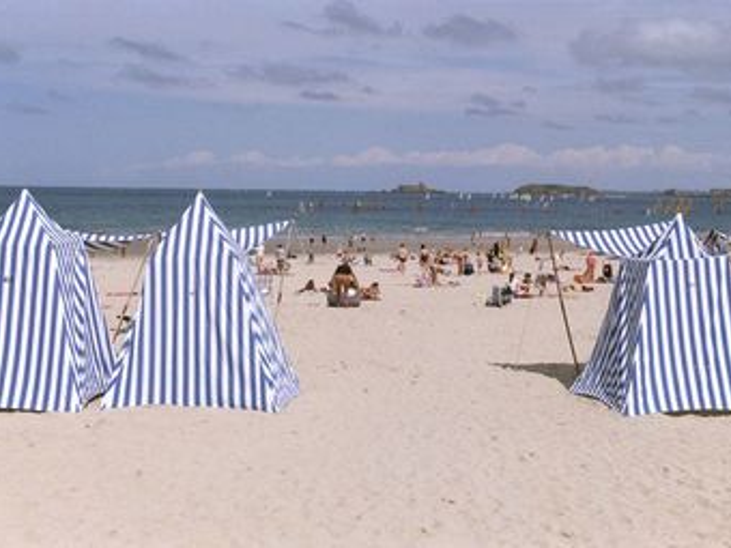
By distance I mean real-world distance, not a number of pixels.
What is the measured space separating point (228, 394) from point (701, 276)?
4584 millimetres

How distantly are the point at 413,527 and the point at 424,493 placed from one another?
85cm

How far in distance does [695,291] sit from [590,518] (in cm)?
408

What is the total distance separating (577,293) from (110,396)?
15602 mm

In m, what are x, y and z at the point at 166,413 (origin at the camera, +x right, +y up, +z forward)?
(-1.80, -1.27, 11.50)

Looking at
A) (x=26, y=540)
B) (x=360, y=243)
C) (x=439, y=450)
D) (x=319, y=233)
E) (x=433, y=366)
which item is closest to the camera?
(x=26, y=540)

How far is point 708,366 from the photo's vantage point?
11.7 metres

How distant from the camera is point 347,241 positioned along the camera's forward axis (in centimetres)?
4892

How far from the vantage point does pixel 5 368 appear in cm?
1169

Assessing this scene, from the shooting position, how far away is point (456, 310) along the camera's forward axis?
2216cm

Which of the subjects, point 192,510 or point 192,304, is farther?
point 192,304

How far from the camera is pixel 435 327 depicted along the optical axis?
764 inches

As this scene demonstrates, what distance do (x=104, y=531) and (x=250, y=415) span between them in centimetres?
369

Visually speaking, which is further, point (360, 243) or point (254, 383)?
point (360, 243)

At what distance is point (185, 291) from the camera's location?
38.8 ft

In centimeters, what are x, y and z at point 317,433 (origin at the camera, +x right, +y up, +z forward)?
(-42, -139, 1099)

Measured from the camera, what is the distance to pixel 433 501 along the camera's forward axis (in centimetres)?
864

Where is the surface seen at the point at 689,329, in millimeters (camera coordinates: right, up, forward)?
(3043, -526, 11635)

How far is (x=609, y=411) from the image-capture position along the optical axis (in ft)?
38.9

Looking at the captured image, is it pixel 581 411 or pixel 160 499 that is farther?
pixel 581 411

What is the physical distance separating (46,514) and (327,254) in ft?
105

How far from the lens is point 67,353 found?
11.7m

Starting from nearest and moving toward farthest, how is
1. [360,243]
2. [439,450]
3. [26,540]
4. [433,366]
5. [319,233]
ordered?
[26,540] < [439,450] < [433,366] < [360,243] < [319,233]
